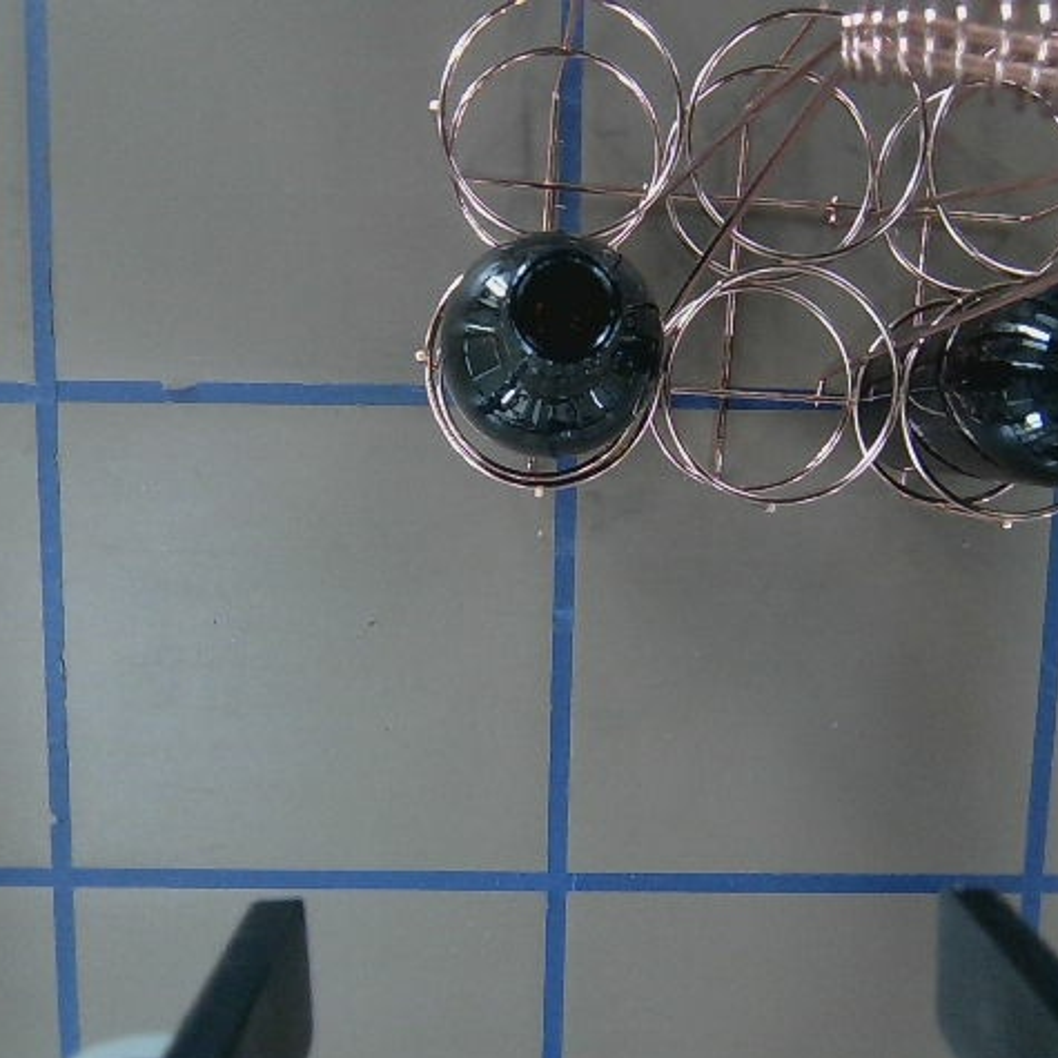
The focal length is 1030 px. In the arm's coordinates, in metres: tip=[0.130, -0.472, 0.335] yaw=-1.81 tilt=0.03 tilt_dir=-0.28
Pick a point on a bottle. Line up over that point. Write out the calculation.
Bottle: at (551, 332)
Spot straight below the gripper: (565, 611)
Offset right in the image ≈ -0.009 m
Offset up in the image ≈ 0.099 m
Image right, in the arm's axes = (cos(yaw), sin(yaw)) = (cos(-1.81), sin(-1.81)) = (-0.237, -0.972)
Image up, in the arm's axes = (-sin(yaw), cos(yaw)) = (0.972, -0.237)
Move = offset right × image right + offset up × image up = -0.009 × (-0.237, -0.972) + 0.099 × (0.972, -0.237) = (0.098, -0.015) m
New position = tip + move = (0.130, -0.472) + (0.098, -0.015) = (0.228, -0.487) m
Distance to move = √(0.098² + (-0.015)²) = 0.099 m
Lined up before moving (within 0.02 m)? 0.099 ≥ 0.02, so no
